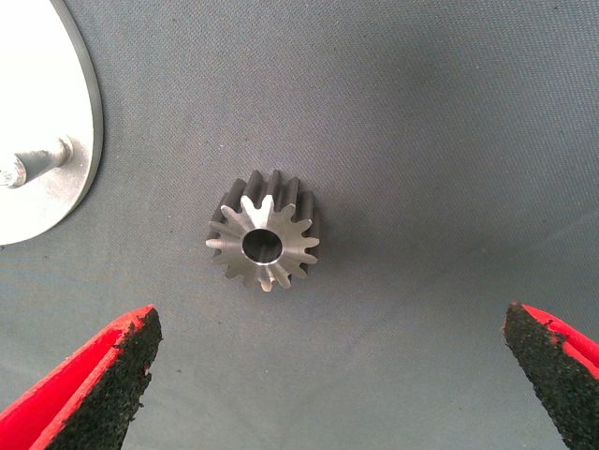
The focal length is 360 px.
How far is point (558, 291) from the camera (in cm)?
16.9
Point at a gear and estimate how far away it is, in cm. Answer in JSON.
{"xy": [264, 241], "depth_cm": 14.1}
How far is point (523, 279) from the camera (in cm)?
16.7
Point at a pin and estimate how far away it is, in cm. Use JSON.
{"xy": [33, 164], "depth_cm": 11.8}
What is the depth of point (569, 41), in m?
0.12
